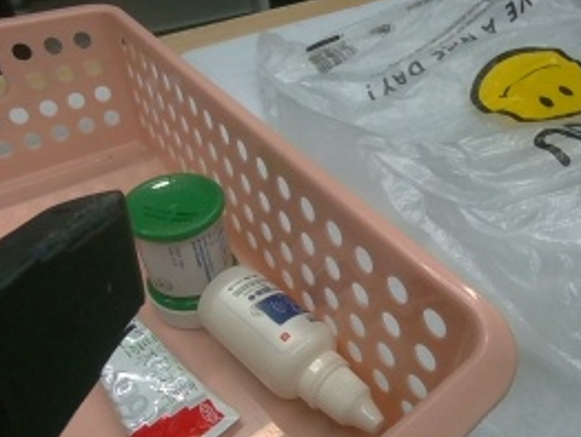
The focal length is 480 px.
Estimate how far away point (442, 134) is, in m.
0.322
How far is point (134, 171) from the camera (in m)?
0.288
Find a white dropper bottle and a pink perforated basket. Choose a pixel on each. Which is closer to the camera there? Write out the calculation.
White dropper bottle: at (258, 322), depth ≈ 17.5 cm
Pink perforated basket: at (107, 118), depth ≈ 29.2 cm
Comparison: 17.5 < 29.2
Closer to the camera: white dropper bottle
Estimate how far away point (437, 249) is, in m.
0.247
